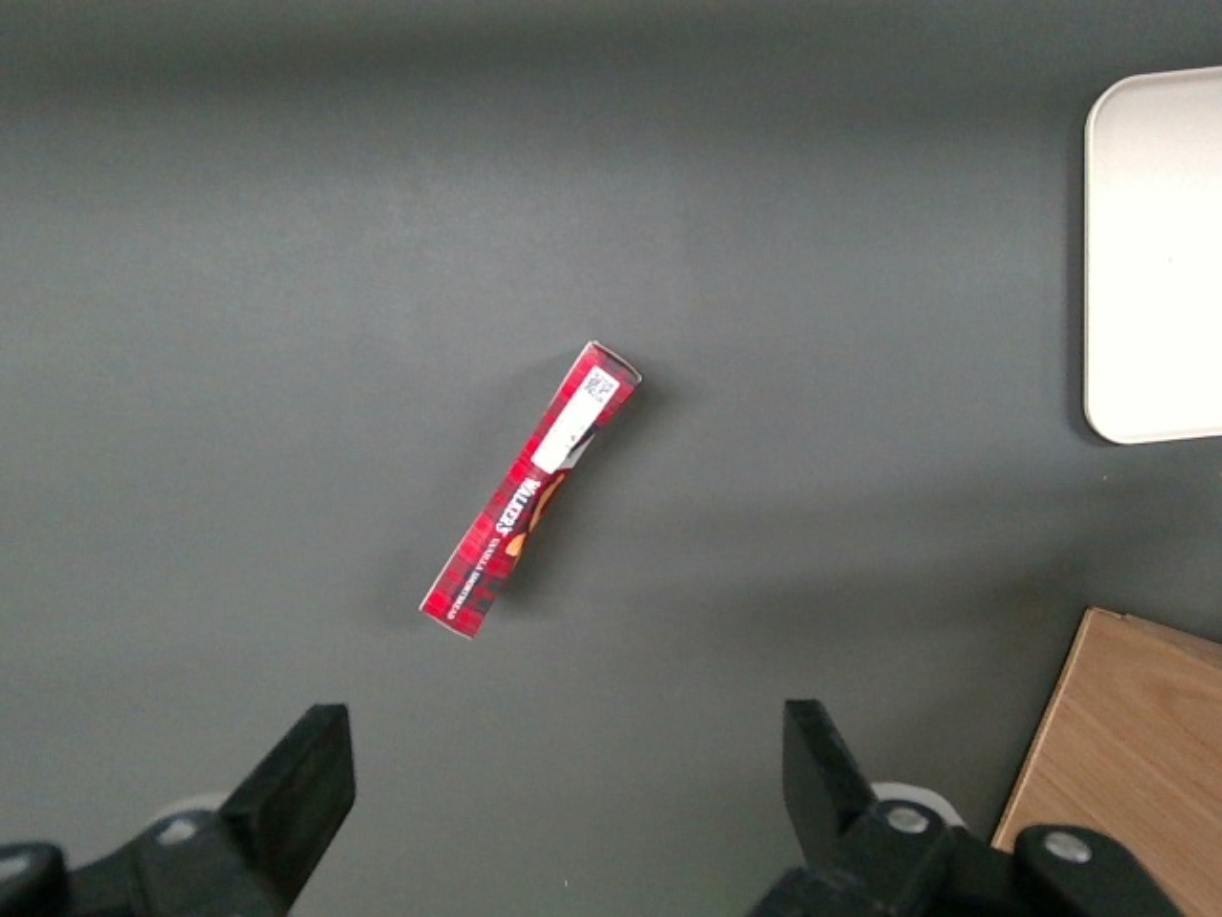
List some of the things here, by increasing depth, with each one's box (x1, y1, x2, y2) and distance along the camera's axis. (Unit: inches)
1. red plaid box: [420, 342, 642, 638], 18.5 in
2. brown wooden box: [993, 608, 1222, 917], 20.2 in
3. white plastic tray: [1085, 67, 1222, 443], 21.0 in

